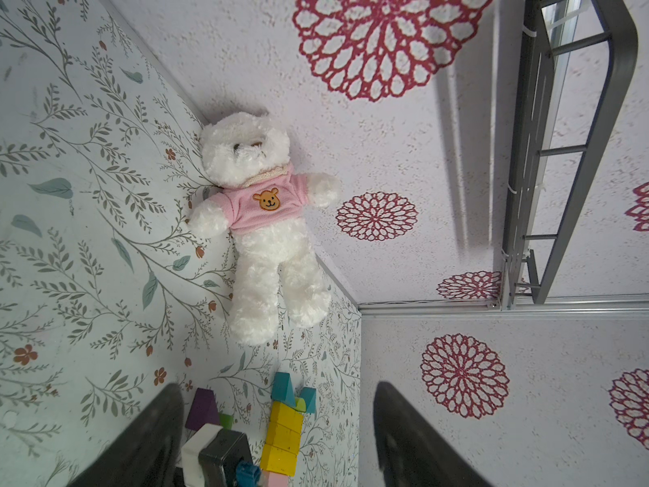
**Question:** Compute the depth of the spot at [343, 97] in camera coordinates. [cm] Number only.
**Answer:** 39.8

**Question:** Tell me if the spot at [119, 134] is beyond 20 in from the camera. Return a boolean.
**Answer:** false

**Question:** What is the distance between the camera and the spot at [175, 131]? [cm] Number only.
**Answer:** 34.1

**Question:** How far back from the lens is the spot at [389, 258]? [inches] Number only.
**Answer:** 29.6

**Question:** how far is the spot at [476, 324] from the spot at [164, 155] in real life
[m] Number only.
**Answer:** 0.910

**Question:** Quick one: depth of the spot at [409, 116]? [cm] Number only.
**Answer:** 42.3

